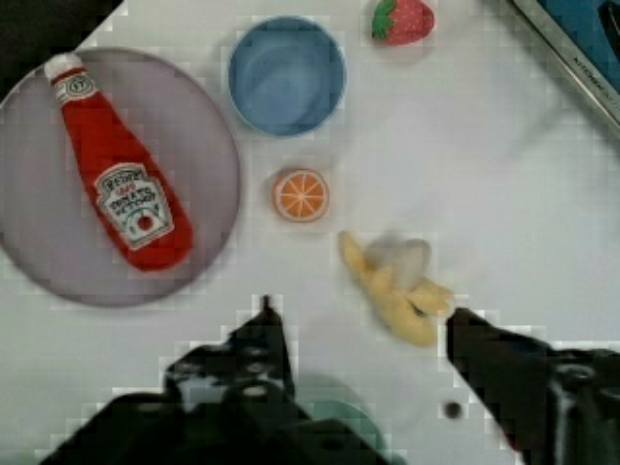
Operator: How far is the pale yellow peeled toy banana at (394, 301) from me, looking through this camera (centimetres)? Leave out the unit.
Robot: 57.5
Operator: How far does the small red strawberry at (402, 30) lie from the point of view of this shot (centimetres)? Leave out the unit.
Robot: 57.8
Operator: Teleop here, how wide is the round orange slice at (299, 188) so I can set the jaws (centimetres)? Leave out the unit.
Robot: 5.3
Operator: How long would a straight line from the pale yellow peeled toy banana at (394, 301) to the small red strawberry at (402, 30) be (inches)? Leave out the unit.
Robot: 10.3
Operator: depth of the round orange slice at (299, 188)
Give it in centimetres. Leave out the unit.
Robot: 57.9
